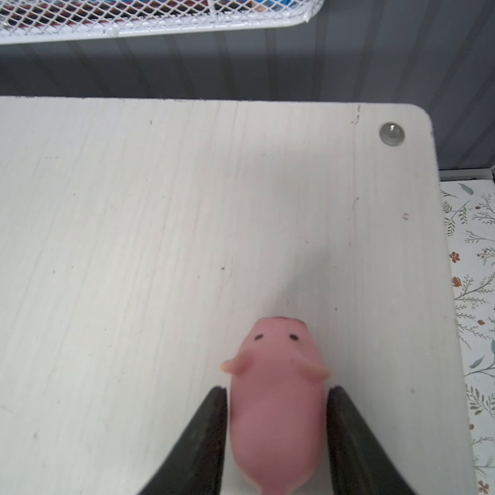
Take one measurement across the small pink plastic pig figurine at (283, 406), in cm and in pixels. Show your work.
Actual span ≈ 2.8 cm
Endpoints: (230, 413), (324, 401)
Apparent span = sqrt((324 - 230)^2 + (413 - 401)^2) = 95 px
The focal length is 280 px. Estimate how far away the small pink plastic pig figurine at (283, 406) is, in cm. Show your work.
Distance from the camera = focal length * actual span / apparent span = 280 * 2.8 / 95 = 8.3 cm
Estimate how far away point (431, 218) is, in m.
0.123
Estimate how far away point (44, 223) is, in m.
0.135
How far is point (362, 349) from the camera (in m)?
0.107
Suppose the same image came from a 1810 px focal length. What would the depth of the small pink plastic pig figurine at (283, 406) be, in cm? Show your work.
Distance from the camera = focal length * actual span / apparent span = 1810 * 2.8 / 95 = 53.3 cm
